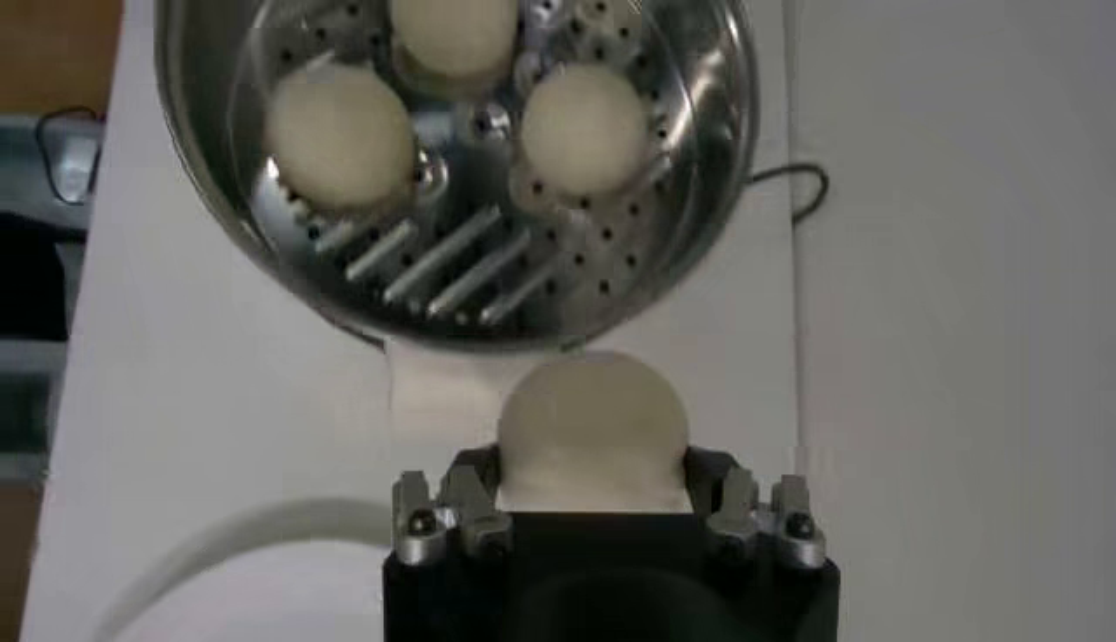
The dough seen at (339, 136) measures 7cm across.
Looking through the camera, the dough seen at (339, 136) is about 29cm away.
